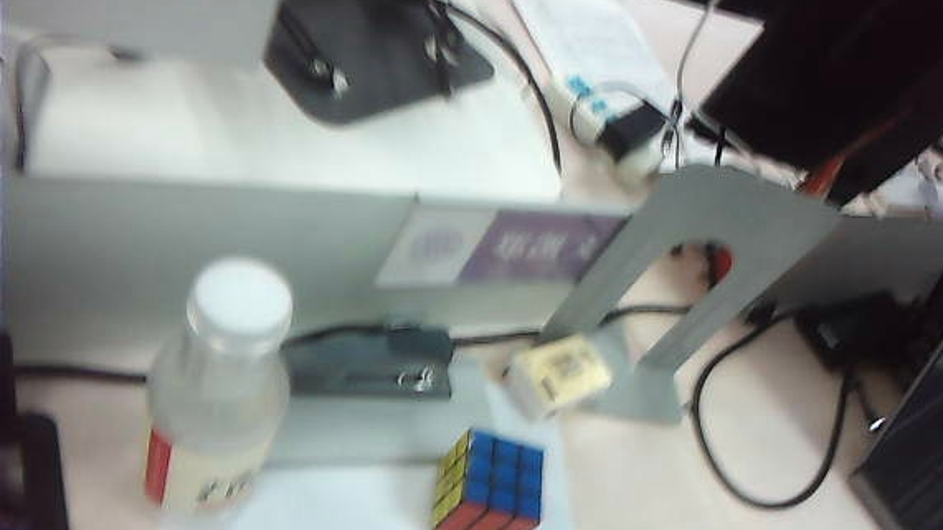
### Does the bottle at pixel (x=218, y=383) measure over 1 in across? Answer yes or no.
Yes

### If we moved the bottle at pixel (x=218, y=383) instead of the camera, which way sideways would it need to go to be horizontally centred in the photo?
right

